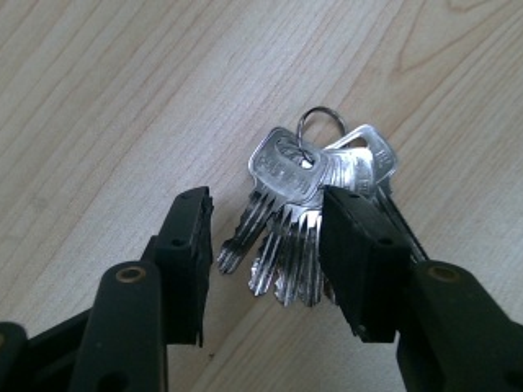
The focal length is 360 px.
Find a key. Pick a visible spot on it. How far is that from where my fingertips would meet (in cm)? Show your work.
Where the fingertips would meet: pixel (260, 219), depth ≈ 11.4 cm
Key: pixel (286, 177), depth ≈ 11.8 cm
Forward = object depth - fingertip depth = 11.8 - 11.4 = 0.4 cm
Right of the fingertips ≈ 0.9 cm
Down from the fingertips ≈ -1.4 cm
Total distance = sqrt(forward^2 + right^2 + down^2) = sqrt(0.4^2 + 0.9^2 + (-1.4)^2) = 1.7 cm
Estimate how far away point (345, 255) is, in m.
0.081
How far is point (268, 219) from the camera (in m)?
0.119
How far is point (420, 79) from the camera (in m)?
0.120
